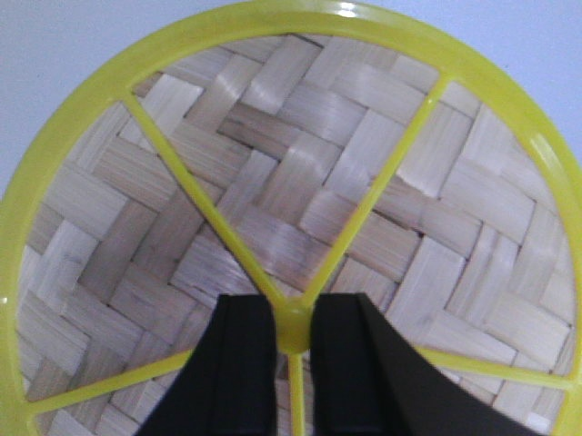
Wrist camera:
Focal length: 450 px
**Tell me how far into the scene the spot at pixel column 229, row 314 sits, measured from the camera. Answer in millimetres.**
Maybe 101 mm.

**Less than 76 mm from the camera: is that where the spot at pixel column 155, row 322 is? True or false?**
False

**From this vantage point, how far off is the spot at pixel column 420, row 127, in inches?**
Estimated at 5.6 in.

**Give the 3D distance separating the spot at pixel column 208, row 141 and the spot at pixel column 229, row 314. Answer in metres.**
About 0.061 m apart.

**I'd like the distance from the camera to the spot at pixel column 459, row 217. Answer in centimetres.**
Close to 13.6 cm.

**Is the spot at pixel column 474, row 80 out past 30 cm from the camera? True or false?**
False

